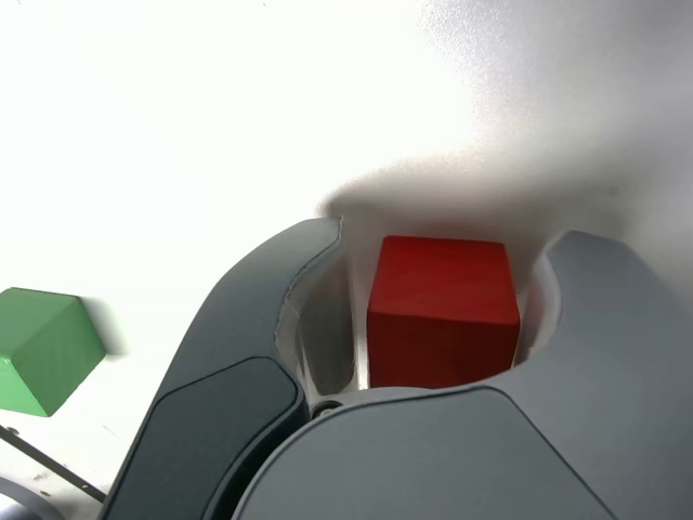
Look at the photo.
Camera-to-spot at pixel (164, 352) range? Around 21.1 centimetres
Along the viewing direction, how far away is the spot at pixel (642, 234)? Around 12.7 centimetres
Roughly how much farther back than the spot at pixel (610, 219) is the spot at pixel (140, 389)? Around 10.9 centimetres
Which one is closer up, the spot at pixel (122, 432) or the spot at pixel (498, 230)? The spot at pixel (498, 230)
I'd like the distance from the camera to the spot at pixel (47, 291). Around 20.3 centimetres
Estimate, in the real 3D scene, the distance from the spot at pixel (610, 219) to the spot at pixel (498, 230). Around 3.2 centimetres
Kindly provide the distance between the spot at pixel (140, 389) and the spot at pixel (47, 291). Around 7.2 centimetres
dist the spot at pixel (642, 234) to the spot at pixel (122, 432)? Around 29.7 centimetres
